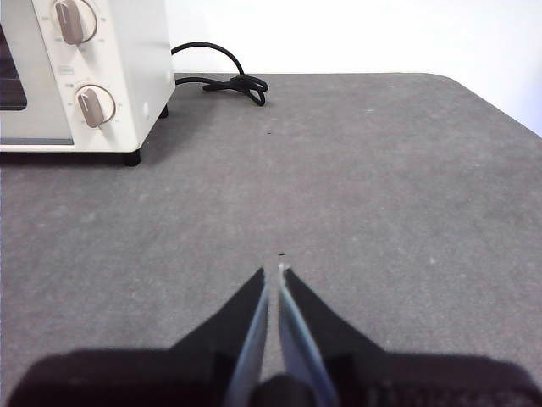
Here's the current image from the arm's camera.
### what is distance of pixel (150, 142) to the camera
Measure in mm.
Its depth is about 484 mm.

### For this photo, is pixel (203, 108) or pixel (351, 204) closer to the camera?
Looks like pixel (351, 204).

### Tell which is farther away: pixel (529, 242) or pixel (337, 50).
It would be pixel (337, 50).

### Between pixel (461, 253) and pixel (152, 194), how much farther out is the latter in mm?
Looks like 59 mm.

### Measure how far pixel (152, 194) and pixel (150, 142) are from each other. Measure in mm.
It comes to 126 mm.

